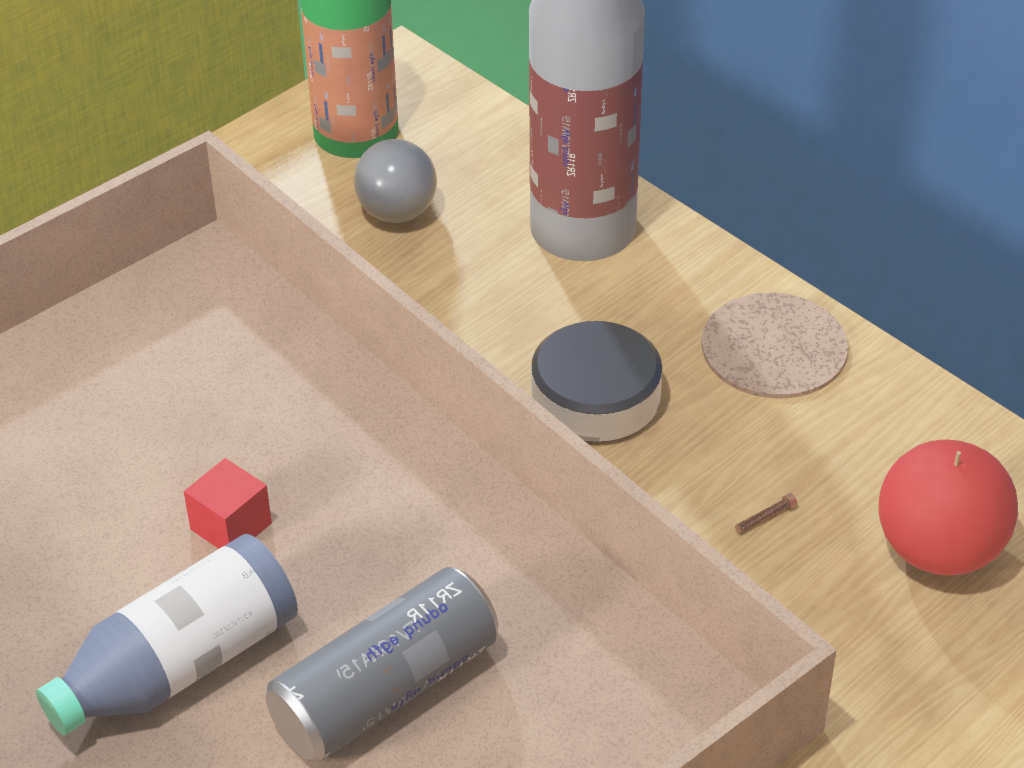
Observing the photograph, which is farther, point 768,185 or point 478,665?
point 768,185

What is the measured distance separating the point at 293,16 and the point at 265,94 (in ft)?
0.241

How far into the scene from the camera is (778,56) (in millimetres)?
1770

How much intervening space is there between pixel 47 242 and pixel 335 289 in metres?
0.196

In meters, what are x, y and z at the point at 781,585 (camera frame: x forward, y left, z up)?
(1.312, -0.164, -0.122)

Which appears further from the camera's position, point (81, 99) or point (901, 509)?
point (81, 99)

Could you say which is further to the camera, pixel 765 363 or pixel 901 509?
pixel 765 363

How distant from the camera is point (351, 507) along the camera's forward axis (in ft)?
4.447

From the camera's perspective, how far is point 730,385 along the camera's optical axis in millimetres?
1431

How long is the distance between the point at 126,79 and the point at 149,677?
2.237 ft

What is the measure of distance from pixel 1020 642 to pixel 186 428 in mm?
542

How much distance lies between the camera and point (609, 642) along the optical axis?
4.195 feet

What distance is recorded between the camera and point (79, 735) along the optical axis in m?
1.236

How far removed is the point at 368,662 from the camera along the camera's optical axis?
1.206 meters

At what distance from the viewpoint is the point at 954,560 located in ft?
4.185

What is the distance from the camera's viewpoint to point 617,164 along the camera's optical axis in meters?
1.465

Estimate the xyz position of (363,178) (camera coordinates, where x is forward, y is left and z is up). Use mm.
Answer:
(1516, 104, 144)
